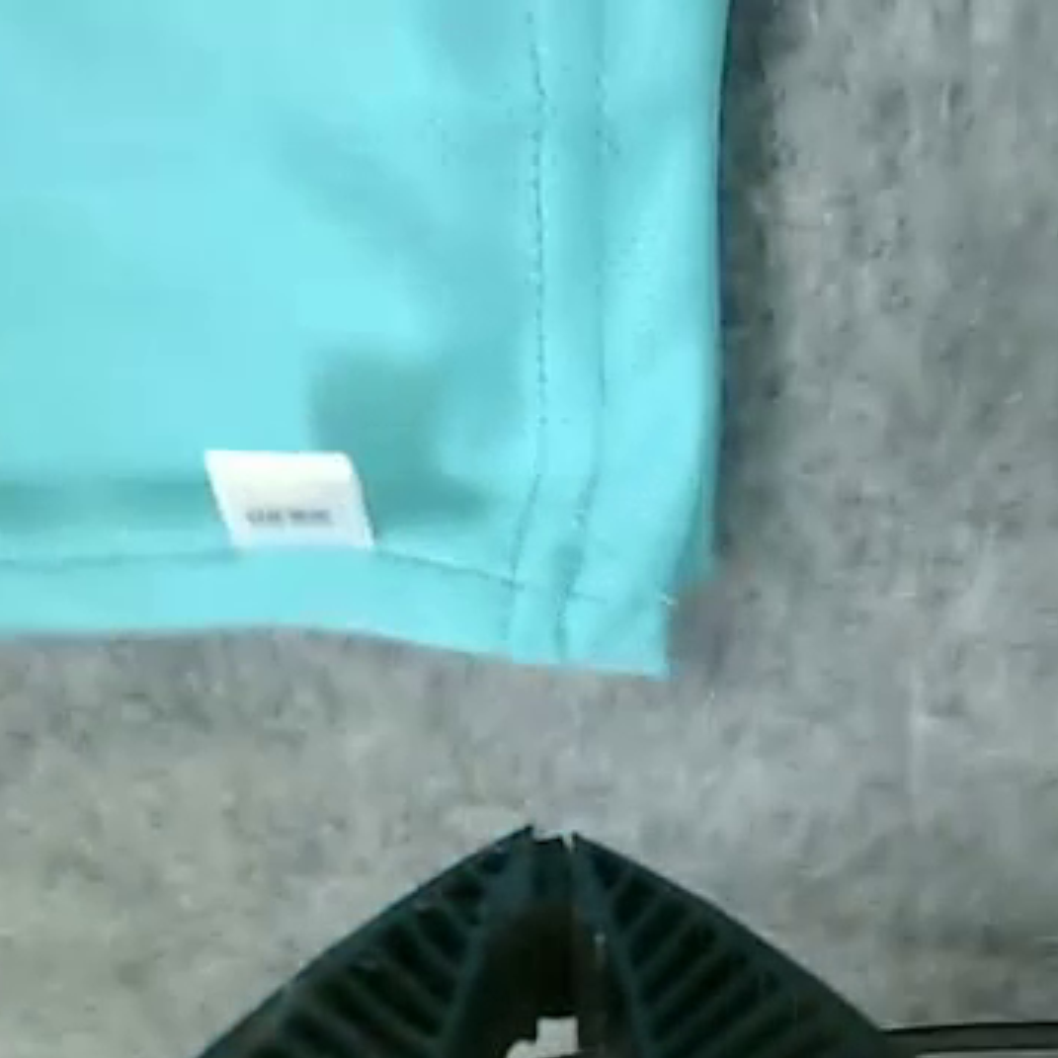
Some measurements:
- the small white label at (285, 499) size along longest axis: 1.7 centimeters
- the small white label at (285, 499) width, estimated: 1.1 centimeters
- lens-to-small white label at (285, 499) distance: 15.3 centimeters
